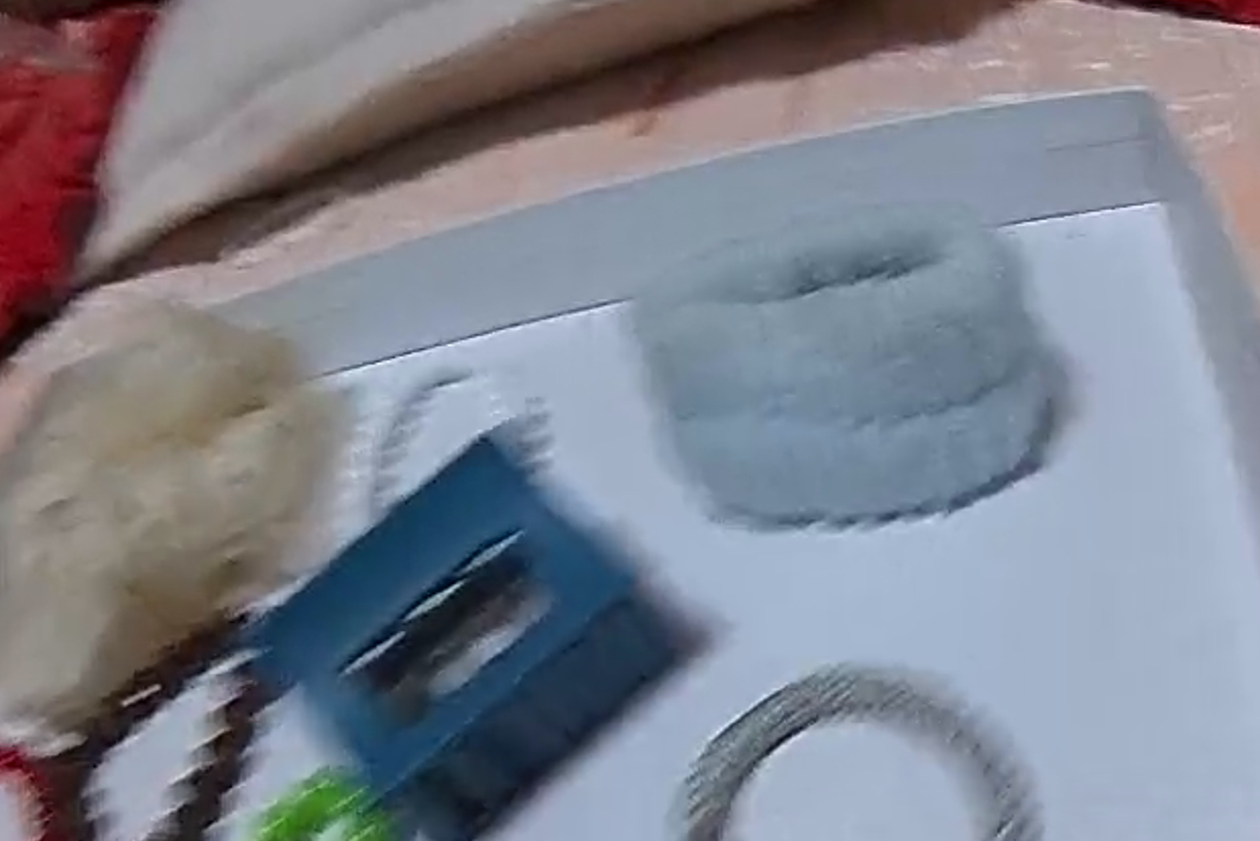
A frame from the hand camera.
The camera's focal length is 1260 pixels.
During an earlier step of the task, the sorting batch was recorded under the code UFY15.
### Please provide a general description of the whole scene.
Several small objects rest on a white surface with a grey border, including soft fluffy items, a square item with a slot, and a ring-shaped item. Pale and red fabric-like material is visible beyond the surface. The image is noticeably blurred.

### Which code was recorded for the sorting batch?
UFY15

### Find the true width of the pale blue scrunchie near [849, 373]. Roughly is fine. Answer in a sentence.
That'd be about 8 centimeters.

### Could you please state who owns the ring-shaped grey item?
The photo cannot show that.

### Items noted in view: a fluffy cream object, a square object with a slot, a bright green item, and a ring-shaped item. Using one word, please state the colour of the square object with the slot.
Blue

